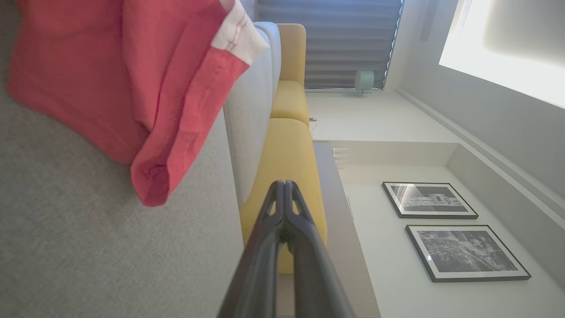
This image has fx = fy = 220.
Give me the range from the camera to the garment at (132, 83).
Roughly 4.2 inches.

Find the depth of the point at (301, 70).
Roughly 107.2 inches.

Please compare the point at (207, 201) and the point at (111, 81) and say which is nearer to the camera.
The point at (111, 81).

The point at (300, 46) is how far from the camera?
Roughly 102.6 inches.

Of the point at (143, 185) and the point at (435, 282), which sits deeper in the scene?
The point at (435, 282).

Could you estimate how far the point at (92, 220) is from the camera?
Roughly 5.4 inches.

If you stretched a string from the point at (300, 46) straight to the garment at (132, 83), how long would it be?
Roughly 114.2 inches.

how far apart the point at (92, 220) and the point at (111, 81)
Roughly 3.6 inches.

